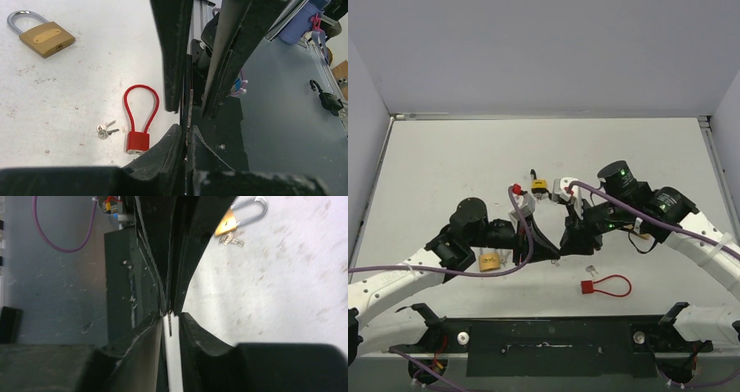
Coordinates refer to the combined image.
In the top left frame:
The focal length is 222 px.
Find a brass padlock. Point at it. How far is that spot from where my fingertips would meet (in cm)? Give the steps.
Where the fingertips would meet: pixel (185, 129), depth ≈ 14.9 cm
Brass padlock: pixel (44, 37), depth ≈ 37.2 cm
Ahead = object depth − fingertip depth = 37.2 − 14.9 = 22.3 cm
Right of the fingertips ≈ -24.9 cm
Down from the fingertips ≈ -13.0 cm
Straight-line distance = √(ahead² + right² + down²) = √(22.3² + (-24.9)² + (-13.0)²) = 35.9 cm
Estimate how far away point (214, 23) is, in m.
0.390
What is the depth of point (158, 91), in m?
0.436
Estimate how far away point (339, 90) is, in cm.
76.8
